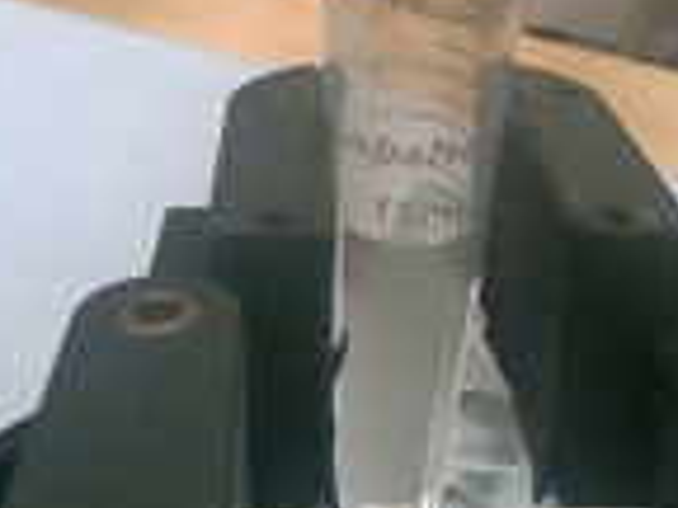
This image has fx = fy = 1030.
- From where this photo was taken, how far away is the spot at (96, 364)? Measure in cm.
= 6.6
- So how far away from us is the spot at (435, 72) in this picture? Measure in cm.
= 6.9
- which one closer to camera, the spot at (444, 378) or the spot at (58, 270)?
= spot at (444, 378)
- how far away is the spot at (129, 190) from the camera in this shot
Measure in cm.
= 35.5
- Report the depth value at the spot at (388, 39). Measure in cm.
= 6.7
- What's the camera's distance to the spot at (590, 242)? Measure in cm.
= 7.4
